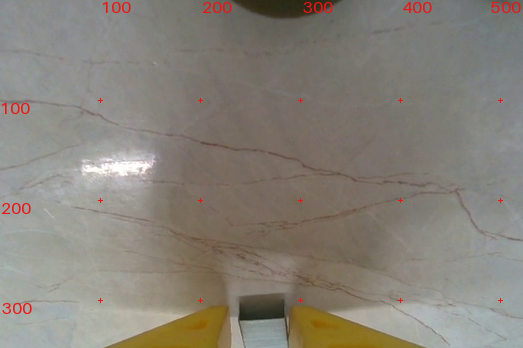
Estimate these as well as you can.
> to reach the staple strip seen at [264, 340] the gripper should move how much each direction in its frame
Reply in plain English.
For the tool tip to get to the staple strip seen at [264, 340], move it 0.002 m right, 0.009 m down and 0.002 m forward.
